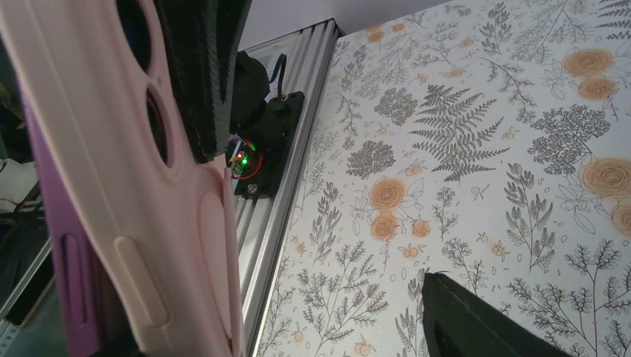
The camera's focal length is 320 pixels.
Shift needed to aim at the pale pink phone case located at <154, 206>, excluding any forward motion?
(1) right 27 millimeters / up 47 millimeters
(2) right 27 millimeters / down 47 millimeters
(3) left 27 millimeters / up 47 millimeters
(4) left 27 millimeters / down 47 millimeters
(3)
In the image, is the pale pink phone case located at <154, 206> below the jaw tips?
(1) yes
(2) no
(2)
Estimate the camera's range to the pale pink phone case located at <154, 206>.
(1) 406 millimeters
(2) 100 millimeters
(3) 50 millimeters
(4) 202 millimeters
(3)
